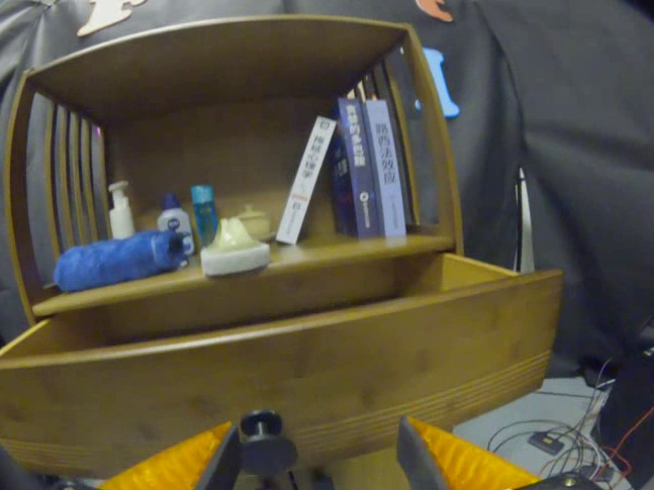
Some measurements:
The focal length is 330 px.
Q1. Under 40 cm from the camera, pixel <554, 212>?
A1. no

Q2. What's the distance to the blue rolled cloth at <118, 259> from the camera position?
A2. About 34.6 cm.

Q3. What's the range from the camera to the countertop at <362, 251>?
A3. Approximately 37.6 cm.

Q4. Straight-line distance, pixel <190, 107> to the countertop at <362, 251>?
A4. Approximately 55.3 cm.

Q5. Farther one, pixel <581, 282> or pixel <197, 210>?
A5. Pixel <581, 282> is the more distant one.

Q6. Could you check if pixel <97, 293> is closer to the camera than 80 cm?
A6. yes

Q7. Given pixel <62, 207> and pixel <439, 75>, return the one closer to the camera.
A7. Pixel <62, 207> sits closer.

